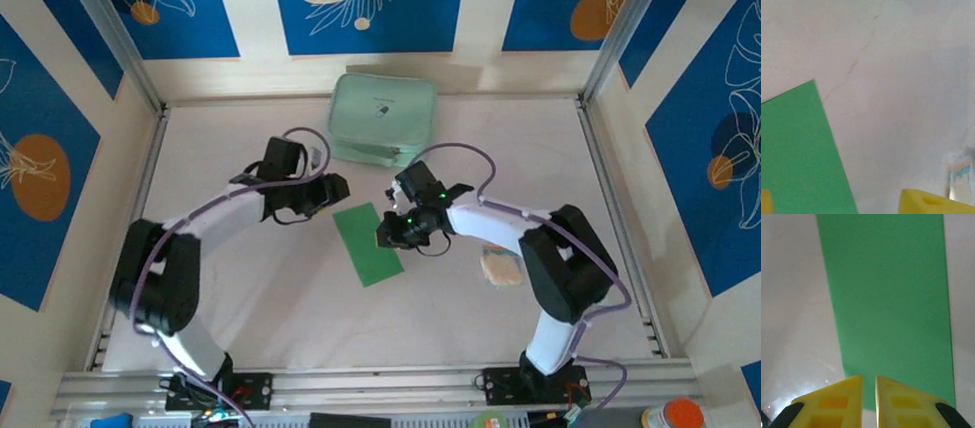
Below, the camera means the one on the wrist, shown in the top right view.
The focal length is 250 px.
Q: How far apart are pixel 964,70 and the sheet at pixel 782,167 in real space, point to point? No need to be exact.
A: ~13 inches
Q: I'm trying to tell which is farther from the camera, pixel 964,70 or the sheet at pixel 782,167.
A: pixel 964,70
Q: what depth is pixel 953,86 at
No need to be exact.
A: ~16 inches
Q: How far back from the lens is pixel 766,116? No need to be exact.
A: ~7 inches
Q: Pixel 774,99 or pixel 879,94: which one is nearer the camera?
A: pixel 774,99
